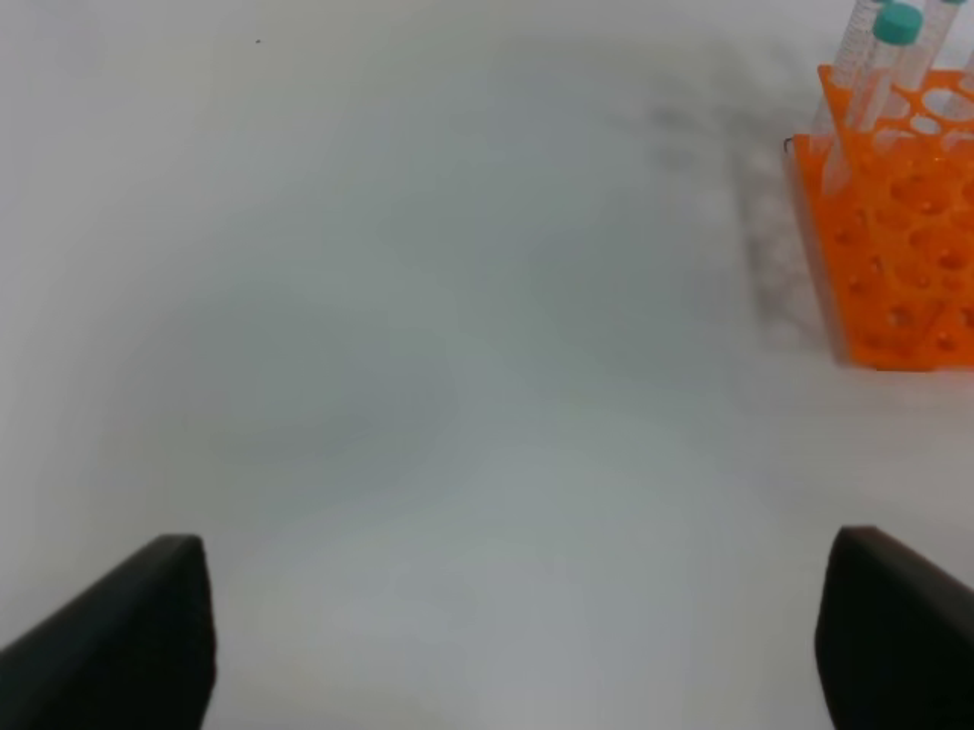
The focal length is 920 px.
Looking down from my wrist, is the rack at (898, 244) off to my left? (Y/N)

N.

How far does the hand have to reach forward to get level with the rack at (898, 244)?

0.346 m or so.

